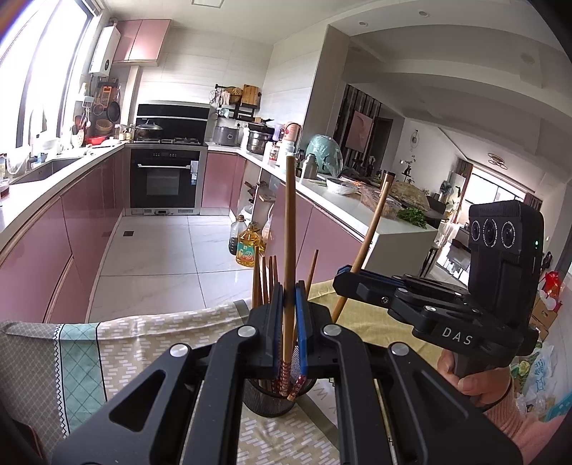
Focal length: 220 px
Relative to the camera, is the spot at pixel [147, 248] nearer than the spot at pixel [116, 326]? Reply YES or NO.
NO
Please tell me the depth of the spot at pixel [473, 196] as seen from the camera. Use a full sentence.
The image puts the spot at pixel [473, 196] at a depth of 5.03 meters.
what's the real distance the spot at pixel [172, 132] to the spot at pixel [236, 238]
Use a full sentence.
The 3D distance between the spot at pixel [172, 132] and the spot at pixel [236, 238] comes to 1.48 meters.
